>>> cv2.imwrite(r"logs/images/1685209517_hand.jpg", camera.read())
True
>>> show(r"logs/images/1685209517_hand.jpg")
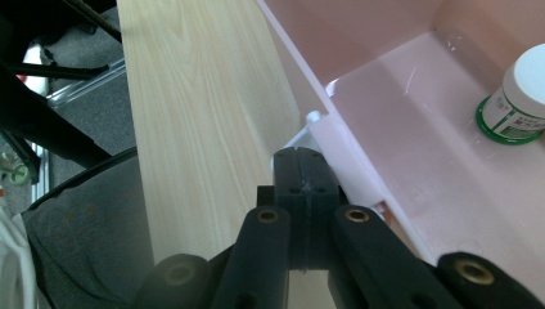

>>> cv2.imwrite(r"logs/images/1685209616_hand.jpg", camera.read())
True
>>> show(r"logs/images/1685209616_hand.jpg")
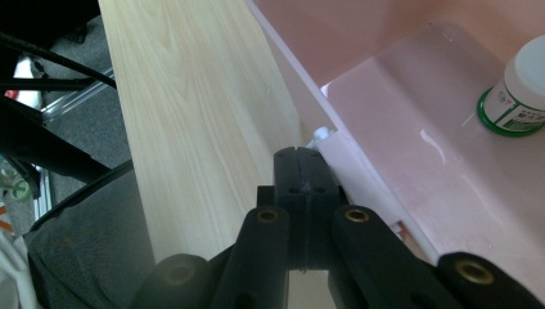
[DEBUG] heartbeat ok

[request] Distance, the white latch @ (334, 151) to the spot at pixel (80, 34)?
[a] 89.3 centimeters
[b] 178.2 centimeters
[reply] [b]
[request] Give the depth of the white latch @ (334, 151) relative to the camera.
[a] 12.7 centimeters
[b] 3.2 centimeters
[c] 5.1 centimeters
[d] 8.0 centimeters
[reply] [d]
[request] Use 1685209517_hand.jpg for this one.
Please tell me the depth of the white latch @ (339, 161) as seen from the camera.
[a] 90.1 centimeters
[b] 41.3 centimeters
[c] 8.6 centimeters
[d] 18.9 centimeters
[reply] [c]
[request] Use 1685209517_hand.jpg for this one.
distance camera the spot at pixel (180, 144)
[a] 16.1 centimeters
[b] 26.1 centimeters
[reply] [b]
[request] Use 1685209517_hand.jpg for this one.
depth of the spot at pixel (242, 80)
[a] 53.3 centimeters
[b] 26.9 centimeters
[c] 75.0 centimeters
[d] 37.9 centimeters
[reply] [b]
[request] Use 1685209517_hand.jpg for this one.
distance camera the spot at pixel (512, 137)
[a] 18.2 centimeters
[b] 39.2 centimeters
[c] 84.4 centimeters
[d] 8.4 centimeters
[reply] [a]
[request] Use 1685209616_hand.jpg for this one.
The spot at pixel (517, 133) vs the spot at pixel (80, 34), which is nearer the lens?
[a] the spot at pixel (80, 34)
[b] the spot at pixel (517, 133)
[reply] [b]
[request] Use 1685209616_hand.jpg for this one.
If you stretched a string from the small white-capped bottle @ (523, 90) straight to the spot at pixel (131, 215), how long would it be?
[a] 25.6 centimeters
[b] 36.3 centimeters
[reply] [b]
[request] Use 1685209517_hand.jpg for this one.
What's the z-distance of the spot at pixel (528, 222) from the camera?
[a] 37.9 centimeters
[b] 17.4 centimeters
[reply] [b]
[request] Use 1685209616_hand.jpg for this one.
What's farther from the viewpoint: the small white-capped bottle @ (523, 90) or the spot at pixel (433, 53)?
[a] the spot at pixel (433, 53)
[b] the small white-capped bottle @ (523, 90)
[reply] [a]
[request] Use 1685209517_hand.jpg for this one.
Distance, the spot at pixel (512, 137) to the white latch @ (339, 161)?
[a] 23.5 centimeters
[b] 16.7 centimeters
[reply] [b]
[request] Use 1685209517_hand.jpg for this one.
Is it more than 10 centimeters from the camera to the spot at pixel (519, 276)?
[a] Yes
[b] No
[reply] [a]
